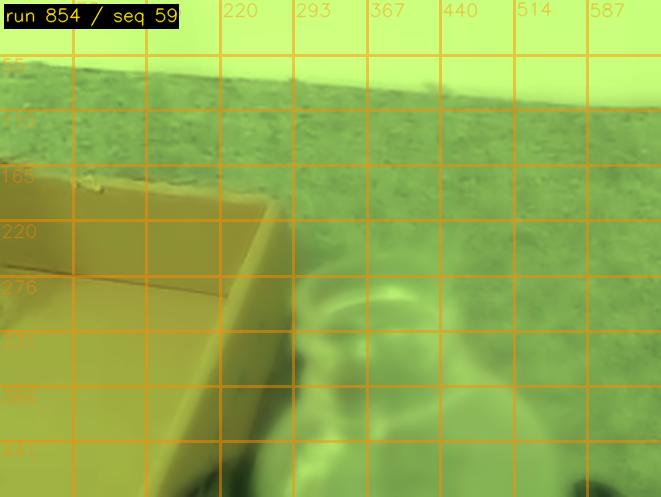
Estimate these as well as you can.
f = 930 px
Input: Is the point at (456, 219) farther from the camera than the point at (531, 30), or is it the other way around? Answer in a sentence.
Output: My answer is the point at (531, 30).
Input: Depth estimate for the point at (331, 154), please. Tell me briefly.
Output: About 42.7 cm from the camera.
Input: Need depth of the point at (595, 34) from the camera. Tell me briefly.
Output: About 45.1 cm.
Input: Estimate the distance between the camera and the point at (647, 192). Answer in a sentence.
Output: I'd say 39.0 cm.
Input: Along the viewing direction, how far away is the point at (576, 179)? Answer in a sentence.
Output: It's roughly 39.8 cm from the lens.
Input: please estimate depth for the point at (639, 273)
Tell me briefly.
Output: Looks like 35.5 cm.
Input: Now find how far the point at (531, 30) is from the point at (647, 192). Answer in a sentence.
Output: That's roughly 11.3 cm.
